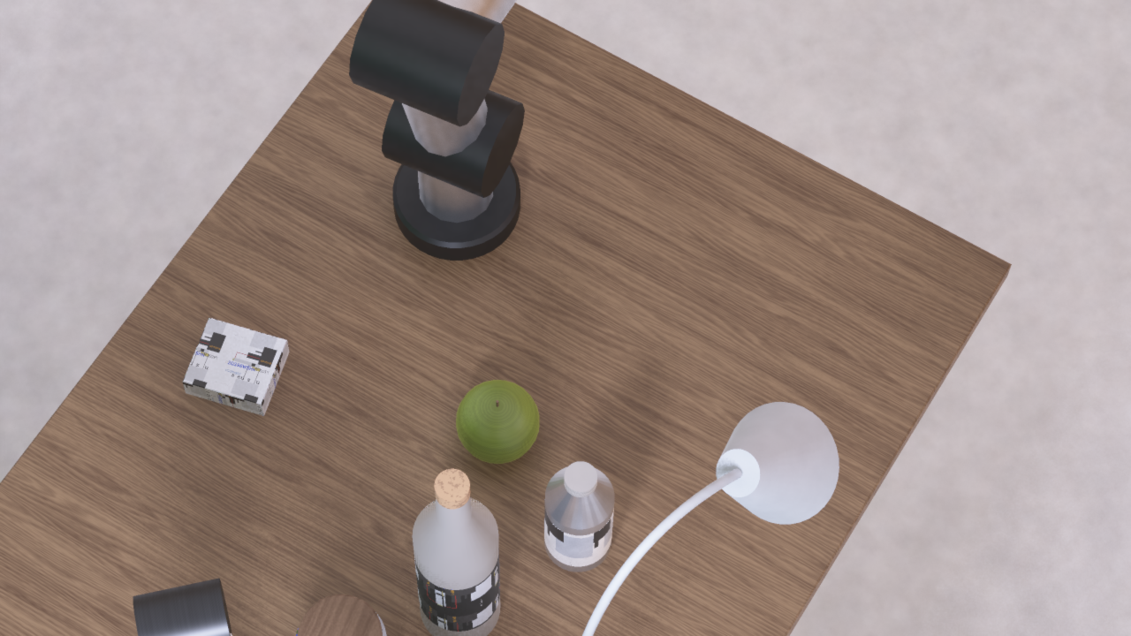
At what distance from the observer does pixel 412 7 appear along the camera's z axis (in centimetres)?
229.5

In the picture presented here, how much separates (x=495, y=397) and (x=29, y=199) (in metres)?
1.331

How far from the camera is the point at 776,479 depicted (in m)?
2.163

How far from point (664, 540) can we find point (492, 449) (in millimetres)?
187

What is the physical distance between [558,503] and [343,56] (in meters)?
0.611

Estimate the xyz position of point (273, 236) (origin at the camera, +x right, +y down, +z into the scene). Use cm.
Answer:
(-29.5, -8.3, 264.7)

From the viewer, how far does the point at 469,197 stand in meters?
2.577

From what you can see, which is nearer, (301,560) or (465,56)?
(465,56)

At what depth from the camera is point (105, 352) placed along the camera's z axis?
2.587 m

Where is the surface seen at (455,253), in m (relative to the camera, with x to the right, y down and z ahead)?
(-0.110, -0.065, 2.619)

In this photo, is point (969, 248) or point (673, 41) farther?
point (673, 41)

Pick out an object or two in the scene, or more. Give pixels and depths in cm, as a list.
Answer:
- box (236,367): 255.1 cm

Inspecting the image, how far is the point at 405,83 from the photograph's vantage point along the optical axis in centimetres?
229.6

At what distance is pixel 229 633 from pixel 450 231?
68.6 cm

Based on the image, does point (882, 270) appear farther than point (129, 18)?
No

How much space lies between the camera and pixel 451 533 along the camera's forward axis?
2.257 metres

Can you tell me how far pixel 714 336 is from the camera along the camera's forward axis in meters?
2.604

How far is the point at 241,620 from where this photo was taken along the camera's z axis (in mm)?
2467
